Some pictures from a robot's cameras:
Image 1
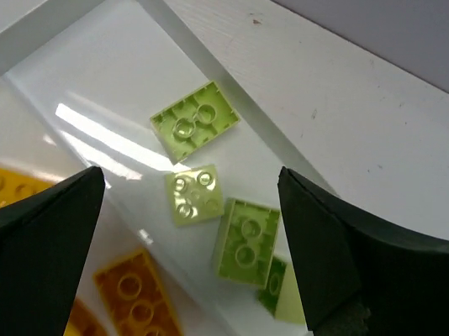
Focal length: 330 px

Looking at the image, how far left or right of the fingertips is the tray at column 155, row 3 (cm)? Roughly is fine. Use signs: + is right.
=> -3
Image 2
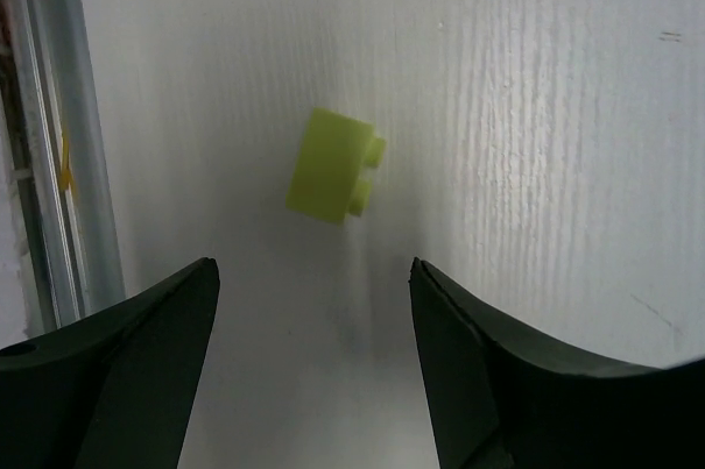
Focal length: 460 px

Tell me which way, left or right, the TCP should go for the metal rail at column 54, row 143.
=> left
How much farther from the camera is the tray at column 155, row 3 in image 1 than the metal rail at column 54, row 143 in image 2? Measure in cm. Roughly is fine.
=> 3
